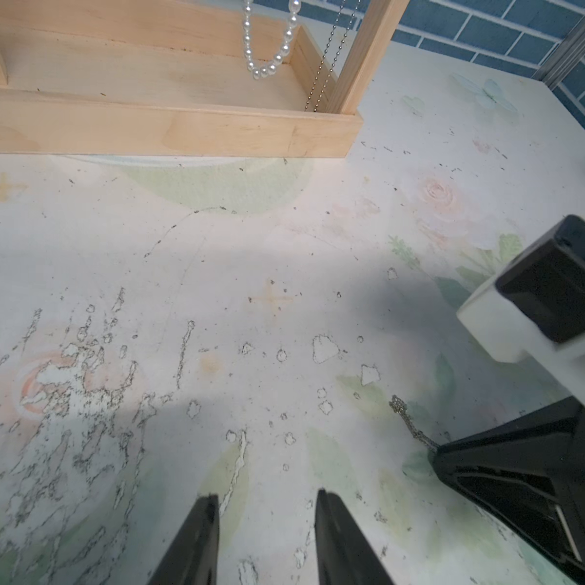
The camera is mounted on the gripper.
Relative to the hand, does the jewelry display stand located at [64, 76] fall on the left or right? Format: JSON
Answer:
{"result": "left"}
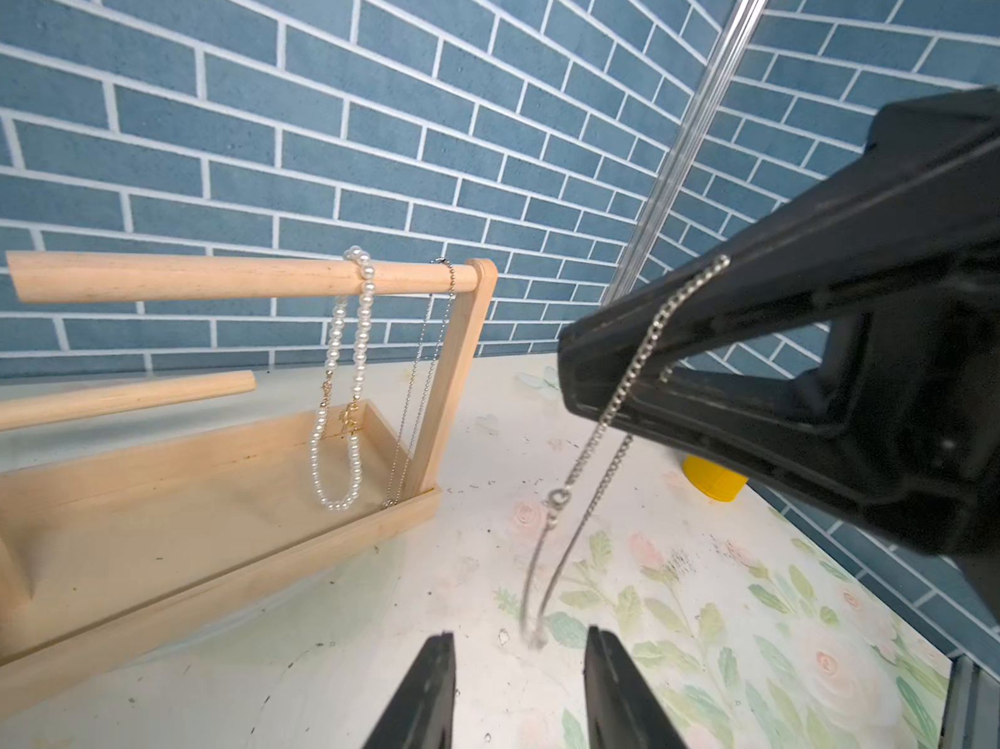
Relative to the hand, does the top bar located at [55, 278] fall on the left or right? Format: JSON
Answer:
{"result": "left"}
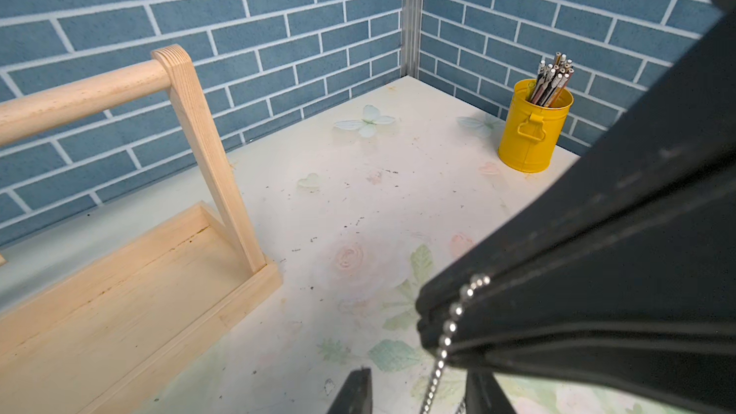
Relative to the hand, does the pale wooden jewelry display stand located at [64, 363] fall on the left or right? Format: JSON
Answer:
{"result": "left"}
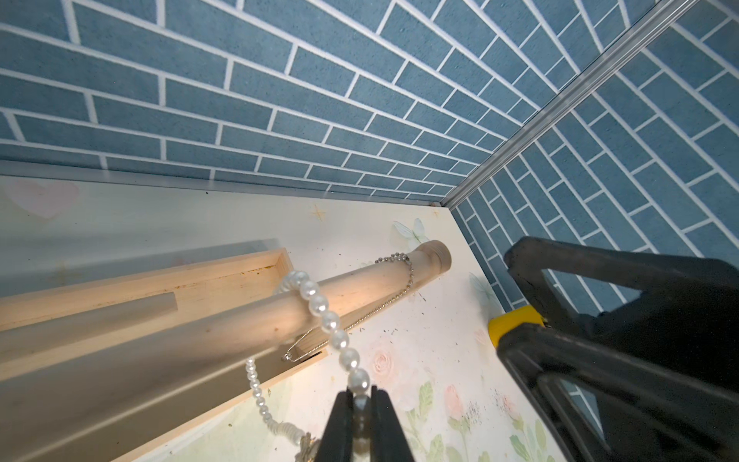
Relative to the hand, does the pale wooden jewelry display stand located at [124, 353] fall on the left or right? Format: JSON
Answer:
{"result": "left"}
